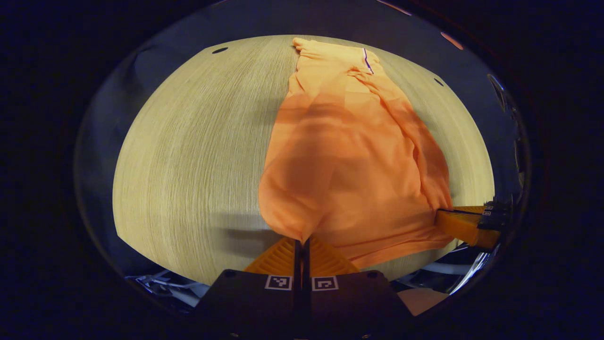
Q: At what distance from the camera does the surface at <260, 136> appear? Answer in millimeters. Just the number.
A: 167
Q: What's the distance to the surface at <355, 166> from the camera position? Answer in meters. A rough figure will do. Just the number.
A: 0.16
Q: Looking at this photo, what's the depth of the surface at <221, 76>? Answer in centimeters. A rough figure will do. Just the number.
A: 21
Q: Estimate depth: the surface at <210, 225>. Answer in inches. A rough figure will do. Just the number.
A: 5
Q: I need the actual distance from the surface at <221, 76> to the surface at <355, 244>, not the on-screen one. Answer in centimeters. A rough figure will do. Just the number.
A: 38
